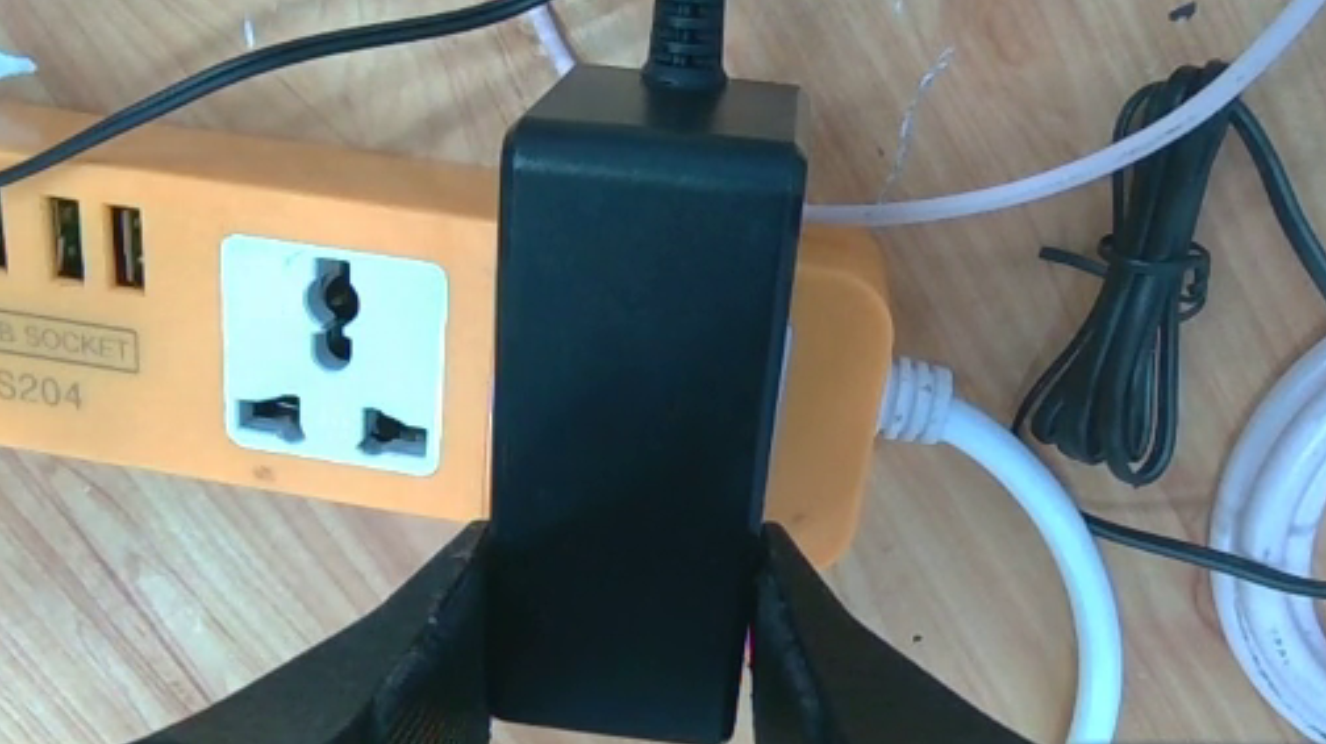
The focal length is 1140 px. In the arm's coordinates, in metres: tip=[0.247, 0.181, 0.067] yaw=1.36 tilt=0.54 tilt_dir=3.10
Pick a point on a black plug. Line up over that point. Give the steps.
Black plug: at (643, 350)
Where the gripper would land: (625, 544)
Gap right in the image ≈ 0.006 m
Gap up in the image ≈ 0.035 m
Image right, in the arm's axes = (cos(yaw), sin(yaw)) = (cos(1.36), sin(1.36)) = (0.209, 0.978)
Image up, in the arm's axes = (-sin(yaw), cos(yaw)) = (-0.978, 0.209)
Move = gap right · image right + gap up · image up = 0.006 · (0.209, 0.978) + 0.035 · (-0.978, 0.209) = (-0.033, 0.013) m
New position = tip + move = (0.247, 0.181) + (-0.033, 0.013) = (0.214, 0.194) m
Length of the move = √((-0.033)² + 0.013²) = 0.035 m
Lined up to begin with (within 0.02 m)? 0.035 ≥ 0.02, so no
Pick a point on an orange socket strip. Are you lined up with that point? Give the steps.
Orange socket strip: at (146, 324)
Where the gripper would land: (625, 544)
Gap right in the image ≈ -0.075 m
Gap up in the image ≈ 0.023 m
Image right, in the arm's axes = (cos(yaw), sin(yaw)) = (cos(1.36), sin(1.36)) = (0.209, 0.978)
Image up, in the arm's axes = (-sin(yaw), cos(yaw)) = (-0.978, 0.209)
Move = gap right · image right + gap up · image up = -0.075 · (0.209, 0.978) + 0.023 · (-0.978, 0.209) = (-0.038, -0.069) m
New position = tip + move = (0.247, 0.181) + (-0.038, -0.069) = (0.209, 0.112) m
Length of the move = √((-0.038)² + (-0.069)²) = 0.079 m
Lined up (within 0.02 m)? 0.079 ≥ 0.02, so no
